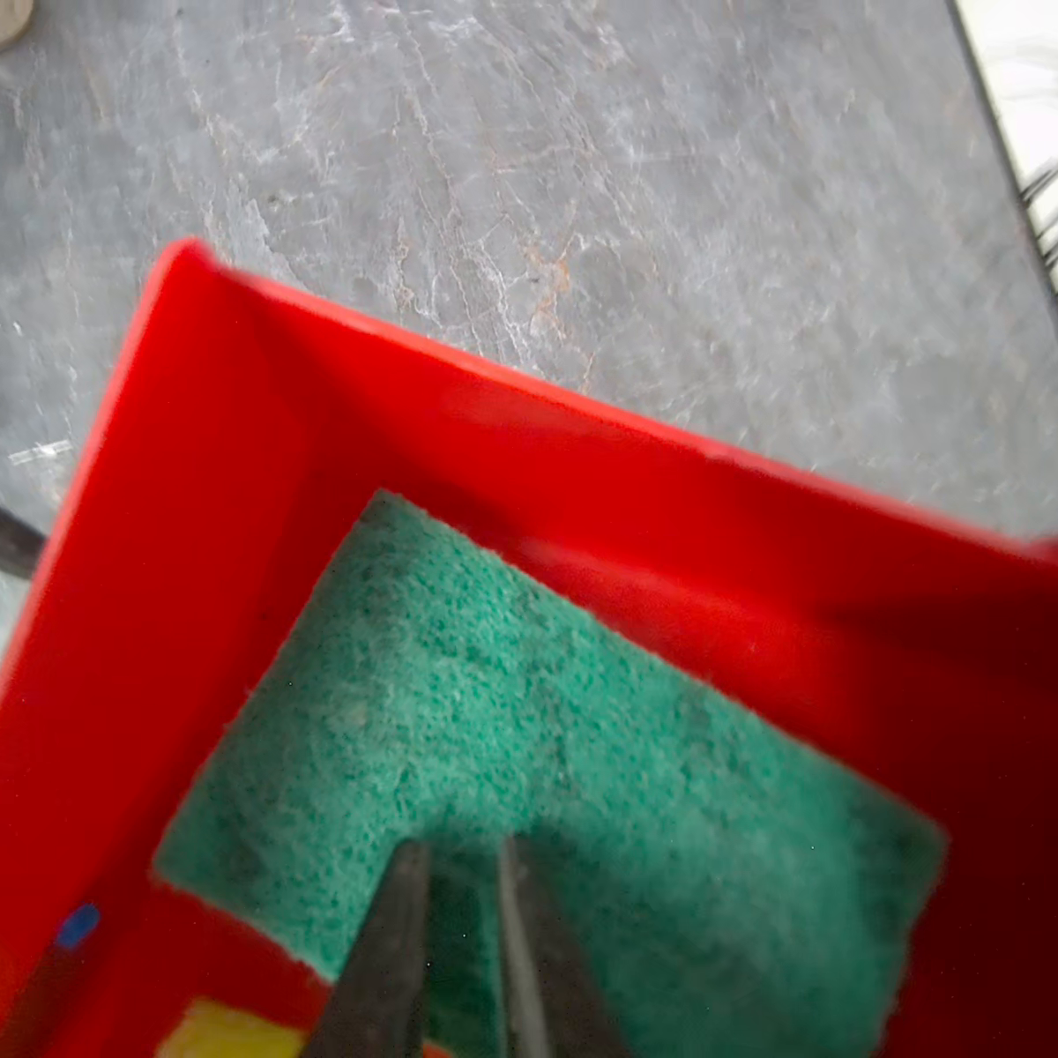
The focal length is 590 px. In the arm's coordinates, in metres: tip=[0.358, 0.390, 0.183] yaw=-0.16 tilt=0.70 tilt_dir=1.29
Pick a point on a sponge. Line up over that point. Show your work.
Sponge: pixel (465, 666)
Where the gripper would land: (458, 840)
Gap right in the picture ≈ 0.000 m
Gap up in the picture ≈ 0.029 m
Picture right, in the arm's axes = (cos(yaw), sin(yaw)) = (cos(-0.16), sin(-0.16)) = (0.987, -0.159)
Picture up, in the arm's axes = (-sin(yaw), cos(yaw)) = (0.159, 0.987)
Move = gap right × picture right + gap up × picture up = 0.000 × (0.987, -0.159) + 0.029 × (0.159, 0.987) = (0.005, 0.029) m
Target = tip + move = (0.358, 0.390) + (0.005, 0.029) = (0.363, 0.419) m
Length of the move = √(0.005² + 0.029²) = 0.029 m
Already lined up (within 0.02 m)? 0.029 ≥ 0.02, so no
